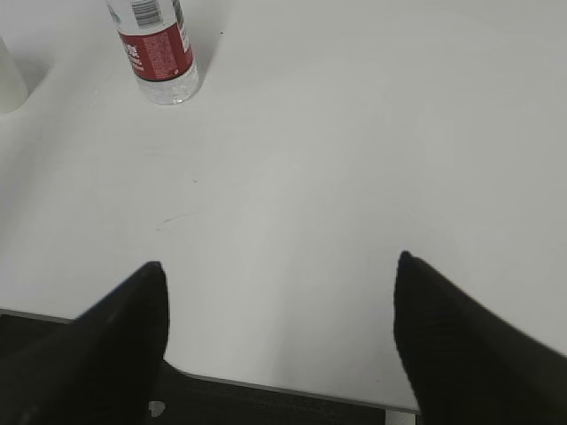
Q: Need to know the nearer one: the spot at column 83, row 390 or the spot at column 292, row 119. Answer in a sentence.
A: Between the spot at column 83, row 390 and the spot at column 292, row 119, the lens is nearest to the spot at column 83, row 390.
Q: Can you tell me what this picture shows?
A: A mostly bare white tabletop is seen from above, with the lower part of a clear bottle with a red and white label near the top left, part of a pale object at the left edge, and two dark gripper fingers at the bottom.
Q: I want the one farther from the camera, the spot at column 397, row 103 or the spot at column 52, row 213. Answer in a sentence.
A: In this photo, of the spot at column 397, row 103 and the spot at column 52, row 213, the more distant one is the spot at column 397, row 103.
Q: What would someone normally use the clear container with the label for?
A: It is normally used for holding a liquid, such as drinking water.
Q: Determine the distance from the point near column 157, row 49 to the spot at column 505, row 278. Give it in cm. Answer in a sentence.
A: The 3D distance between the point near column 157, row 49 and the spot at column 505, row 278 comes to 35.0 cm.
